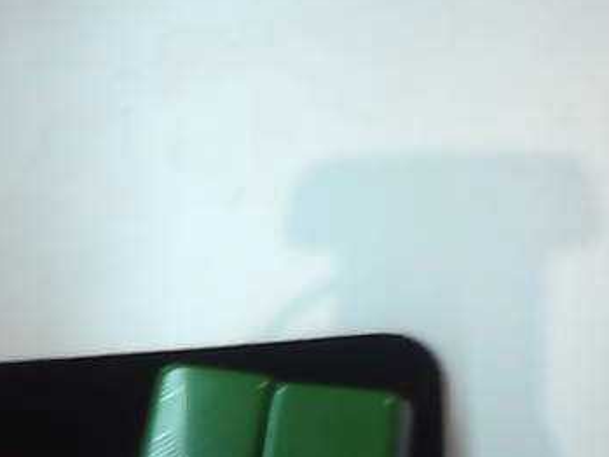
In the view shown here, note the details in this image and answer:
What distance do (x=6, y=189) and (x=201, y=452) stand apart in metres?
0.139

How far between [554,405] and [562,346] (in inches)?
0.60

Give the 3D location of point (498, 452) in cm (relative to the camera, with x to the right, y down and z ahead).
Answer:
(4.8, 5.6, 19.5)

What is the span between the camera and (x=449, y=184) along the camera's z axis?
0.743 feet

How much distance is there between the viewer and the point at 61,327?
0.252m

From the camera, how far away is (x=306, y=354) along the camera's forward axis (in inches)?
8.66

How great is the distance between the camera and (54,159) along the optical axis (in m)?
0.279

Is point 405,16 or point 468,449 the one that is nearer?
point 468,449

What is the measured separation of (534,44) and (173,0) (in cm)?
12.6

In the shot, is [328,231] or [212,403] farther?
[328,231]

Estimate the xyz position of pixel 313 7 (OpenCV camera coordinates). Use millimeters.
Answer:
(3, -71, 265)

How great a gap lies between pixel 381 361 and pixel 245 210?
0.217 feet

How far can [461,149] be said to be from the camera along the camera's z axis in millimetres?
229

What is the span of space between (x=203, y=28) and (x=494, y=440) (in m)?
0.167

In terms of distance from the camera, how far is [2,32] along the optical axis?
310mm

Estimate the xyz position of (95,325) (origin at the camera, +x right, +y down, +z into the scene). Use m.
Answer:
(-0.066, 0.031, 0.248)

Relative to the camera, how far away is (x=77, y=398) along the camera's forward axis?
239 mm

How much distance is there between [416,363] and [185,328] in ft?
0.235

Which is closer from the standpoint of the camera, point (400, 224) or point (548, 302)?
point (548, 302)

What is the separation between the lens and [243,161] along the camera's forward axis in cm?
25.2

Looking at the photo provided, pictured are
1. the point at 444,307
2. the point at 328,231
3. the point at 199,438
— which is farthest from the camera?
the point at 328,231

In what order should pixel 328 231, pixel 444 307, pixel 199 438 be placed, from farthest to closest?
pixel 328 231
pixel 444 307
pixel 199 438

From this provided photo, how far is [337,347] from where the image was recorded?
21.8 cm
